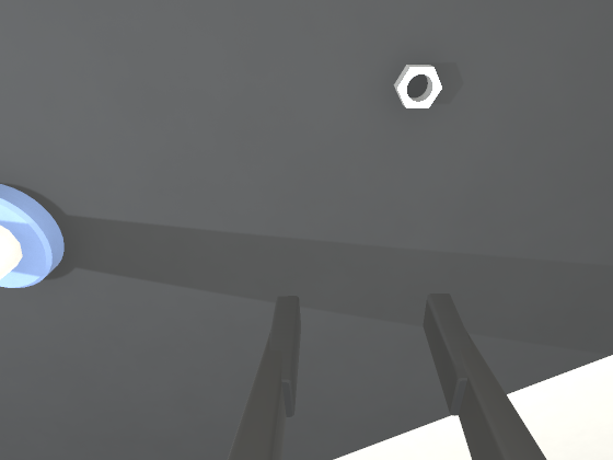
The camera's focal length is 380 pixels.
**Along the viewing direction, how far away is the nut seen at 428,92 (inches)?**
roughly 10.1 inches

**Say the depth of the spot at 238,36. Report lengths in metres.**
roughly 0.253 metres

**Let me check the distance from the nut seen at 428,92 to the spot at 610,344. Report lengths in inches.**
roughly 12.8 inches

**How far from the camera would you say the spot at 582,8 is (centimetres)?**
roughly 23.8 centimetres

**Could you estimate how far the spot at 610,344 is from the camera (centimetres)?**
roughly 37.2 centimetres

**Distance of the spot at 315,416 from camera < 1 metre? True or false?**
true

